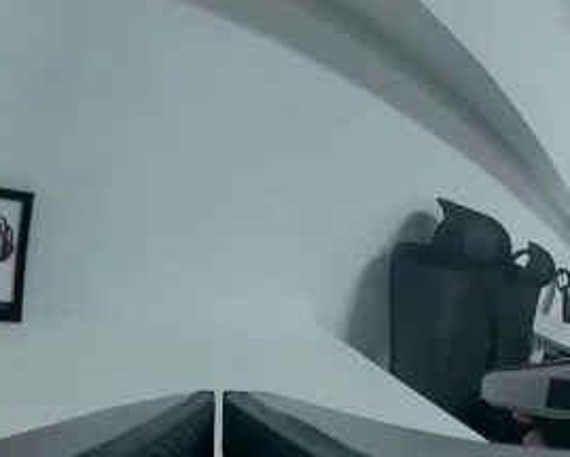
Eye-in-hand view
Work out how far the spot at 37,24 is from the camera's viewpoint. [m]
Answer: The camera is separated from the spot at 37,24 by 0.340 m.
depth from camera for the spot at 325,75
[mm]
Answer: Measured from the camera, the spot at 325,75 is 653 mm away.
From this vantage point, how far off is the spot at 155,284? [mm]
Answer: The camera sees the spot at 155,284 at a depth of 529 mm.
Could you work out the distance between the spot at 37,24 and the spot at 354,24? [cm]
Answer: In the real scene, the spot at 37,24 and the spot at 354,24 are separated by 64.2 cm, point to point.
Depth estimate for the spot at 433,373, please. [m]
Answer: Looking through the camera, the spot at 433,373 is about 0.847 m away.
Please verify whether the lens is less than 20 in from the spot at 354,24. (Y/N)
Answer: N
